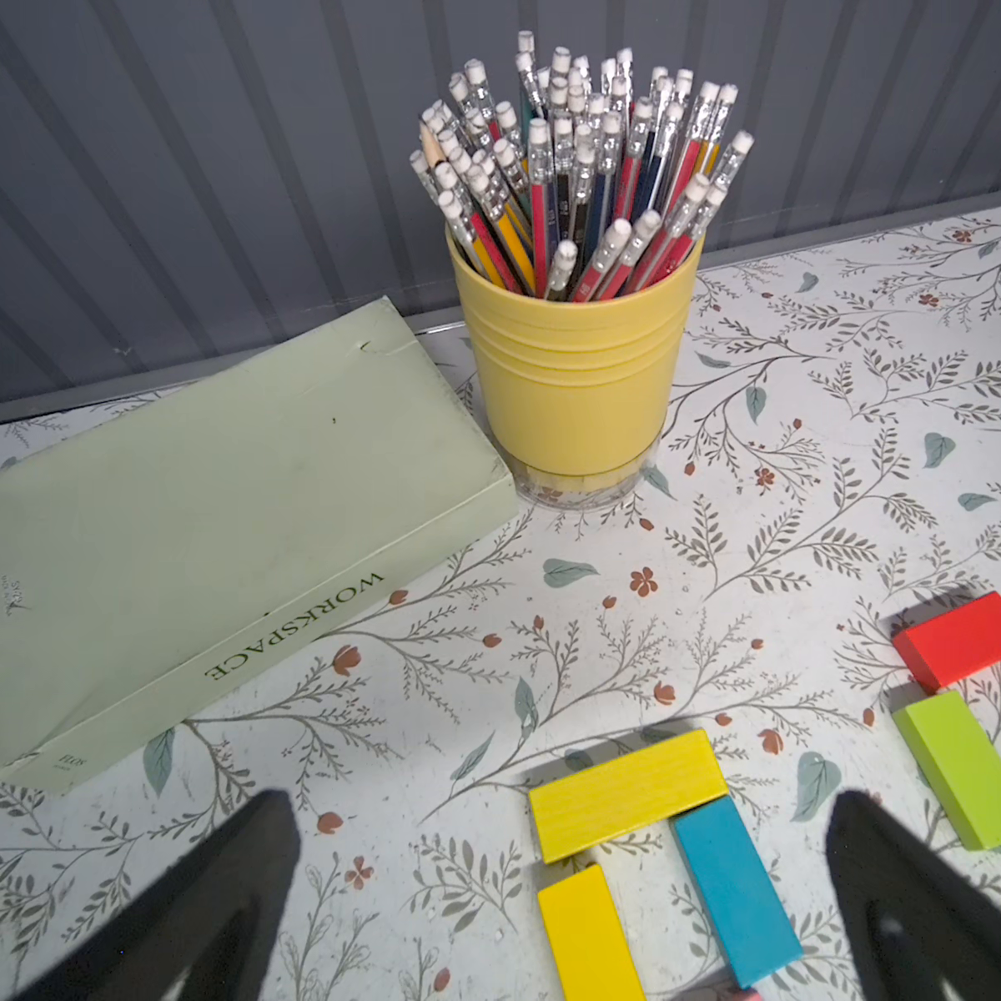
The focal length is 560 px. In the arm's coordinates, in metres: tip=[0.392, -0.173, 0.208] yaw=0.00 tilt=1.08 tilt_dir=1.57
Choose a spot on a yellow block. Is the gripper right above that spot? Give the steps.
Yellow block: pixel (589, 807)
Where the gripper would land: (563, 878)
Gap right in the image: about 0.012 m
Gap up in the image: about 0.026 m
Image right, in the arm's axes = (cos(yaw), sin(yaw)) = (cos(0.00), sin(0.00)) = (1.000, 0.000)
Image up, in the arm's axes = (-sin(yaw), cos(yaw)) = (0.000, 1.000)
Move = gap right * image right + gap up * image up = 0.012 * (1.000, 0.000) + 0.026 * (0.000, 1.000) = (0.012, 0.026) m
Target = tip + move = (0.392, -0.173) + (0.012, 0.026) = (0.404, -0.147) m
Length of the move = sqrt(0.012^2 + 0.026^2) = 0.029 m
Lined up (within 0.02 m)? 0.029 >= 0.02, so no
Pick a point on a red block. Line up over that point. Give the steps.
Red block: pixel (978, 634)
Where the gripper would land: (563, 878)
Gap right in the image: about 0.217 m
Gap up in the image: about 0.099 m
Image right, in the arm's axes = (cos(yaw), sin(yaw)) = (cos(0.00), sin(0.00)) = (1.000, 0.000)
Image up, in the arm's axes = (-sin(yaw), cos(yaw)) = (0.000, 1.000)
Move = gap right * image right + gap up * image up = 0.217 * (1.000, 0.000) + 0.099 * (0.000, 1.000) = (0.217, 0.099) m
Target = tip + move = (0.392, -0.173) + (0.217, 0.099) = (0.609, -0.074) m
Length of the move = sqrt(0.217^2 + 0.099^2) = 0.239 m
Lined up before the move (within 0.02 m)? 0.239 >= 0.02, so no
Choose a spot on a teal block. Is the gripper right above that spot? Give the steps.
Teal block: pixel (751, 923)
Where the gripper would land: (563, 878)
Gap right in the image: about 0.077 m
Gap up in the image: about -0.015 m
Image right, in the arm's axes = (cos(yaw), sin(yaw)) = (cos(0.00), sin(0.00)) = (1.000, 0.000)
Image up, in the arm's axes = (-sin(yaw), cos(yaw)) = (0.000, 1.000)
Move = gap right * image right + gap up * image up = 0.077 * (1.000, 0.000) + (-0.015) * (0.000, 1.000) = (0.077, -0.015) m
Target = tip + move = (0.392, -0.173) + (0.077, -0.015) = (0.469, -0.188) m
Length of the move = sqrt(0.077^2 + (-0.015)^2) = 0.078 m
Lined up (within 0.02 m)? 0.078 >= 0.02, so no
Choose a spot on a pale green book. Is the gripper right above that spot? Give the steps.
Pale green book: pixel (200, 533)
Where the gripper would land: (563, 878)
Gap right in the image: about -0.197 m
Gap up in the image: about 0.150 m
Image right, in the arm's axes = (cos(yaw), sin(yaw)) = (cos(0.00), sin(0.00)) = (1.000, 0.000)
Image up, in the arm's axes = (-sin(yaw), cos(yaw)) = (0.000, 1.000)
Move = gap right * image right + gap up * image up = -0.197 * (1.000, 0.000) + 0.150 * (0.000, 1.000) = (-0.197, 0.150) m
Target = tip + move = (0.392, -0.173) + (-0.197, 0.150) = (0.195, -0.023) m
Length of the move = sqrt((-0.197)^2 + 0.150^2) = 0.248 m
Lined up (within 0.02 m)? 0.248 >= 0.02, so no
